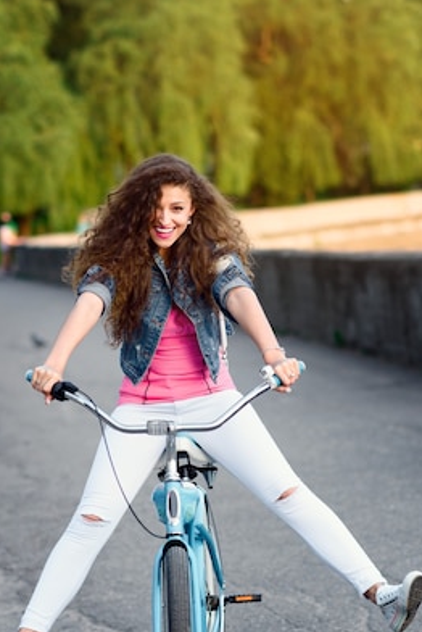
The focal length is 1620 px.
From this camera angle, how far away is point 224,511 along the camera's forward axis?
796 centimetres

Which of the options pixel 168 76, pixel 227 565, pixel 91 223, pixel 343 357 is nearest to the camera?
pixel 91 223

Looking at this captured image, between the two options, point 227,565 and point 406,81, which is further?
point 406,81

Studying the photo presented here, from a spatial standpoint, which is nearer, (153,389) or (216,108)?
(153,389)

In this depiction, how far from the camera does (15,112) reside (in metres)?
49.7

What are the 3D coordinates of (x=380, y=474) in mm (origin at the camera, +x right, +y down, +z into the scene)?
(912, 852, 8707)

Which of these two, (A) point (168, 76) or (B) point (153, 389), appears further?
(A) point (168, 76)

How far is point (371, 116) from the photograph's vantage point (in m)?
60.6

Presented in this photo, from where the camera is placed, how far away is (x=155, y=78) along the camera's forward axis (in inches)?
2031

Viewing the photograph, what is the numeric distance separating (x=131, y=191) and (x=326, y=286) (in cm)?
1293

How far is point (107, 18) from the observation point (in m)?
55.0

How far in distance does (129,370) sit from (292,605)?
5.78 feet

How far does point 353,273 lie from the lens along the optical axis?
631 inches

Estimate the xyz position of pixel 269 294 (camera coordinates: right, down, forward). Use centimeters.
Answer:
(73, -27, 2004)

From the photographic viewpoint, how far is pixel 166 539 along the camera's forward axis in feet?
13.3

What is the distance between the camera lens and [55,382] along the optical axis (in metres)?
4.15

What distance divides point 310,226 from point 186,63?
6963 millimetres

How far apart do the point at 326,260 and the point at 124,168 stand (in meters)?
36.3

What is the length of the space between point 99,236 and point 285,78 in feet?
186

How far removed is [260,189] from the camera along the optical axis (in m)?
66.8

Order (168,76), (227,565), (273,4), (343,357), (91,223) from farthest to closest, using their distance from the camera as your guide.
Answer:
(273,4) → (168,76) → (343,357) → (227,565) → (91,223)

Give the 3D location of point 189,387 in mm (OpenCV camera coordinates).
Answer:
(-60, 196, 4431)

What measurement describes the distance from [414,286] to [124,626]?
8671 mm
